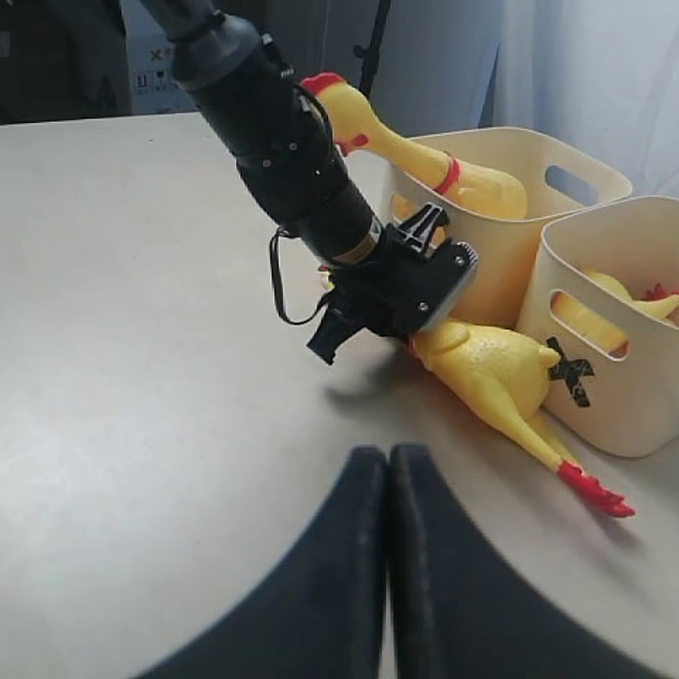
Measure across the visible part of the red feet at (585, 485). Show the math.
Real size ≈ 6.4 cm
Opposite edges: (559, 468), (630, 516)
Size in pixels = √((630 − 559)² + (516 − 468)²) = 86 px
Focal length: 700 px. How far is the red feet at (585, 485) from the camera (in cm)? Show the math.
Distance from the camera = focal length × real size / size in pixels = 700 × 6.4 / 86 = 52.1 cm
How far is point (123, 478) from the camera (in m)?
0.485
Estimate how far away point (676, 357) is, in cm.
51.2
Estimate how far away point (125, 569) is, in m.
0.431
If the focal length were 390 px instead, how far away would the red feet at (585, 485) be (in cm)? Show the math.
Distance from the camera = focal length × real size / size in pixels = 390 × 6.4 / 86 = 29.0 cm
